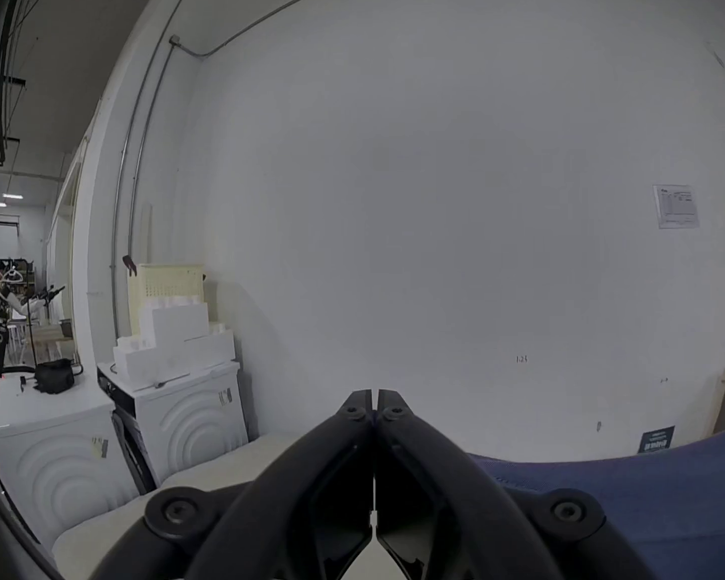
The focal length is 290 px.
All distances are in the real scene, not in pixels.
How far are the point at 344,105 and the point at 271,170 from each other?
494 millimetres

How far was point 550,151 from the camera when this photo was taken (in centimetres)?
76.7

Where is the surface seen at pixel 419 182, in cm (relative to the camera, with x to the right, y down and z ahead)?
(21.0, -40.0, 99.2)

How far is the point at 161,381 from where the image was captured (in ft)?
3.111

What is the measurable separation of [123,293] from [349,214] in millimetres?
1543

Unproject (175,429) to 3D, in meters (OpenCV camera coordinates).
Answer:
(-0.771, 0.587, 0.931)

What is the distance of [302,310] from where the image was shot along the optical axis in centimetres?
125.4

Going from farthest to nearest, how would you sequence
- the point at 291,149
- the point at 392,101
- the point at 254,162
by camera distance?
1. the point at 254,162
2. the point at 291,149
3. the point at 392,101

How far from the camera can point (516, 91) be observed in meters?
0.788

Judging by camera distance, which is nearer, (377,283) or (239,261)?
(377,283)

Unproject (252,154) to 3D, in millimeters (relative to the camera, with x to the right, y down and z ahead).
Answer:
(-613, -737, 1379)

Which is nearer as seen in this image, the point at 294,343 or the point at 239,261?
the point at 294,343

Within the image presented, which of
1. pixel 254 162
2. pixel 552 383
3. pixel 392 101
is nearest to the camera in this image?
pixel 552 383

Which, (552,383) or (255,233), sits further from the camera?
(255,233)

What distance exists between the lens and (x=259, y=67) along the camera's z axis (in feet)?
4.520

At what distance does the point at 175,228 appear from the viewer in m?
1.769

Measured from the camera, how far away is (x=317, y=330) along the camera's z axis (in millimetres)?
1224

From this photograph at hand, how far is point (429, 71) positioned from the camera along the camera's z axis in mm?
932

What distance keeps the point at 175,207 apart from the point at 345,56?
1.576 meters

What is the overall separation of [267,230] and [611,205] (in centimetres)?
146.3

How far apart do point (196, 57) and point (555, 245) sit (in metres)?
2.894

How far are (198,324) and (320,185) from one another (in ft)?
2.748

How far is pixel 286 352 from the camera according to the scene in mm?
1313
